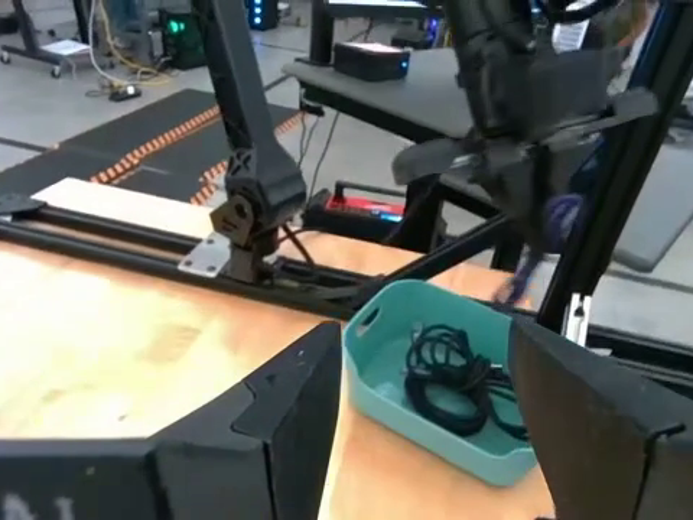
1. how far the tray at [390, 382] from gripper fingers
In centimetres, please. Round it.
39 cm
